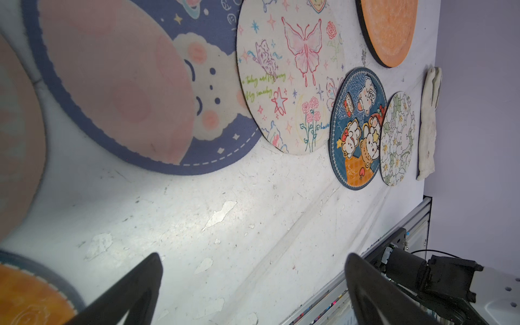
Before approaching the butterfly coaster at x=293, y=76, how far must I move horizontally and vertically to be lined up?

Right: 40 millimeters and up: 74 millimeters.

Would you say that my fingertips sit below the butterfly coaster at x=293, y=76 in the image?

Yes.

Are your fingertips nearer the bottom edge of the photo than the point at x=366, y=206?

Yes.

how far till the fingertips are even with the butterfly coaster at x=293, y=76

159 millimeters.

